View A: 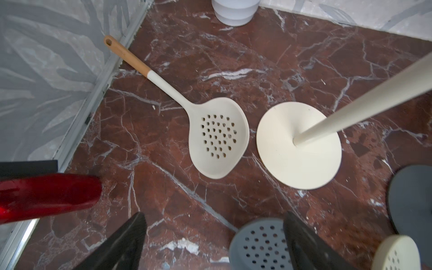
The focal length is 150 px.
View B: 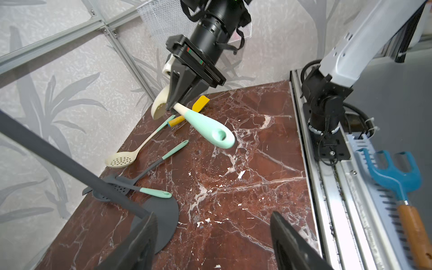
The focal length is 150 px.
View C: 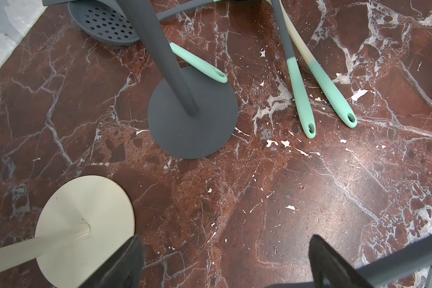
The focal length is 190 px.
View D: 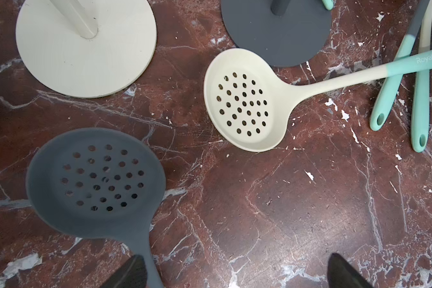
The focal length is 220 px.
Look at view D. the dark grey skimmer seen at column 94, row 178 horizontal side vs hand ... left
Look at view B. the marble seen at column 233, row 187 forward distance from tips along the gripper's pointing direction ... 22.7 centimetres
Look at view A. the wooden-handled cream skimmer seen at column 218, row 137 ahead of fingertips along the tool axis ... 14.7 centimetres
